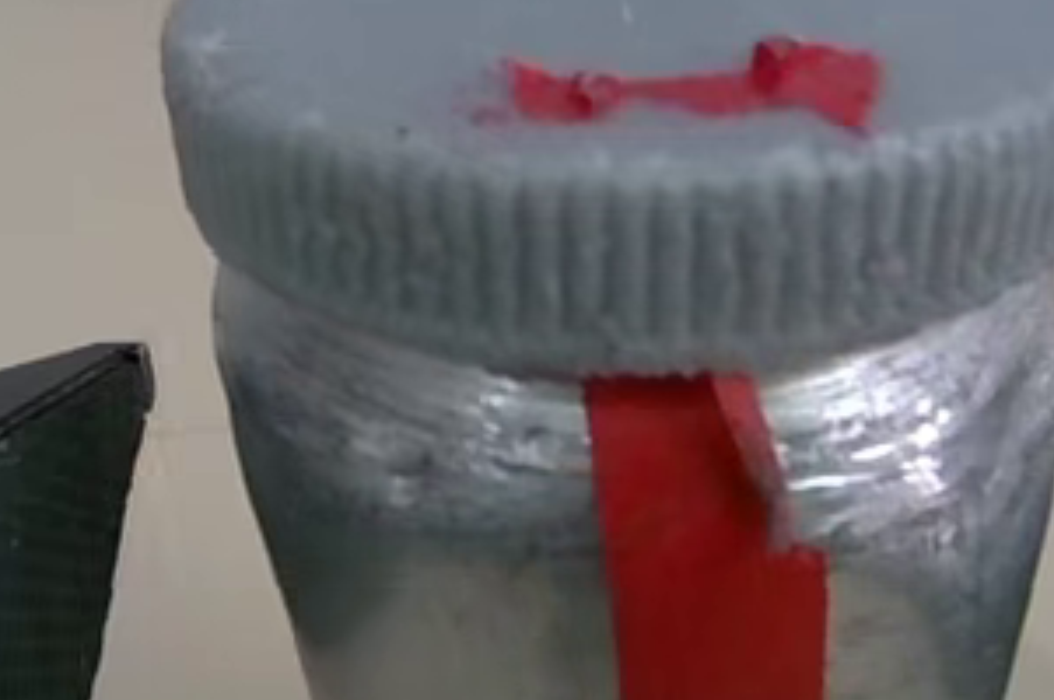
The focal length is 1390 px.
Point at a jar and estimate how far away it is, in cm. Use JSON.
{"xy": [642, 187], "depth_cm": 5.7}
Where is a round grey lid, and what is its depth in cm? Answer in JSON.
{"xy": [369, 169], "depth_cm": 6.0}
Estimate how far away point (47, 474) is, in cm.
7.9
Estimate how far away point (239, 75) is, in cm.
6.8
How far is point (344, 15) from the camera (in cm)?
7.2
